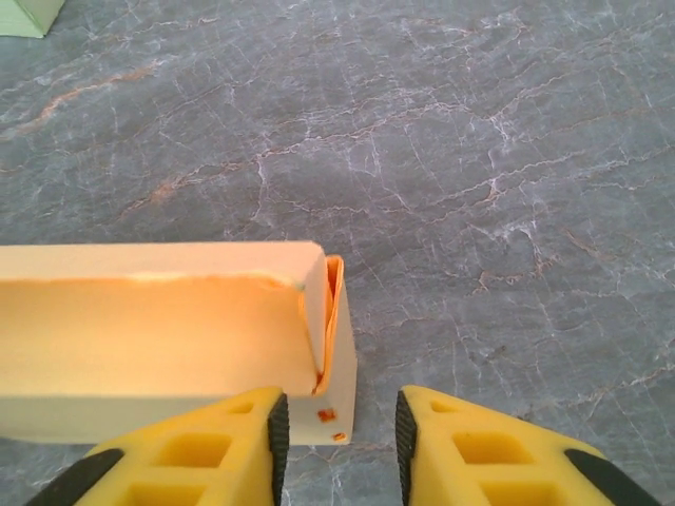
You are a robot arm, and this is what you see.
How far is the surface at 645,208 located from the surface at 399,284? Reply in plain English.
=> That's roughly 143 mm.
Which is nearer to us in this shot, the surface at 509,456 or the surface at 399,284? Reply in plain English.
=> It's the surface at 509,456.
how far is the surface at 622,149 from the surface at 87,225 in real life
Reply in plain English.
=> 321 mm or so.
